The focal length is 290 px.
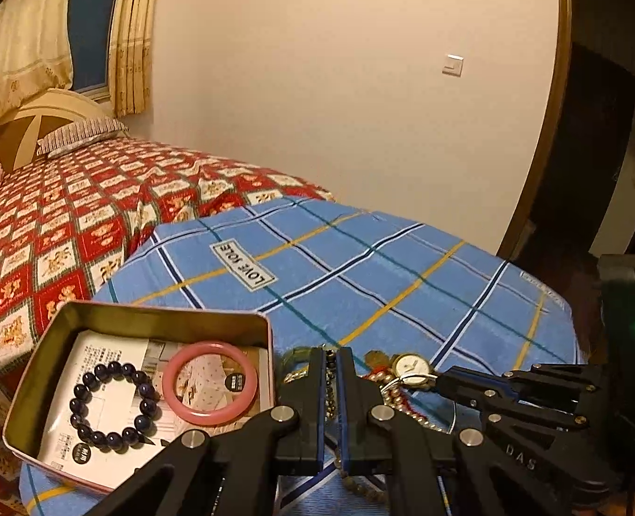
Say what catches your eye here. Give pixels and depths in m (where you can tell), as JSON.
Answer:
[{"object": "blue cloth", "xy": [372, 264], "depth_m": 0.369}, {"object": "tin", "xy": [32, 372]}, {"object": "pink bangle", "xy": [210, 383]}, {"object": "bed", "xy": [67, 222]}]

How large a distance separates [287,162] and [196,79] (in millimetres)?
1213

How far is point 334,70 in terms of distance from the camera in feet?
4.19

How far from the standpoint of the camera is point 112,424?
148 millimetres

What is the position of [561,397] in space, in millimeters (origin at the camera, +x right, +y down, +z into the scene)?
(157, 86, 118)

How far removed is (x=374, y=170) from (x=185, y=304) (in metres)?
1.30

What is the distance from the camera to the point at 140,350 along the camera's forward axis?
0.704ft

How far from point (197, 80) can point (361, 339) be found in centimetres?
244.9

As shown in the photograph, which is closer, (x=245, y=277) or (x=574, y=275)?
(x=245, y=277)

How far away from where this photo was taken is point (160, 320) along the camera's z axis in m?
0.21

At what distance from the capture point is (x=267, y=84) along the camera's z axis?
5.059 ft

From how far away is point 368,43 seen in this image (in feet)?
3.65

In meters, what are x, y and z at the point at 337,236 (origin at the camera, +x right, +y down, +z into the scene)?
(0.028, -0.031, 0.412)

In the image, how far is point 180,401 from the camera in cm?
18.1

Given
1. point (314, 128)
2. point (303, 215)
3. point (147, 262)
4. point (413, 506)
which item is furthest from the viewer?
point (314, 128)

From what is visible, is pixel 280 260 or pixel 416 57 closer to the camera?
pixel 280 260

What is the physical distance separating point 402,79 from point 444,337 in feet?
4.18

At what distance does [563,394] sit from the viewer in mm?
117
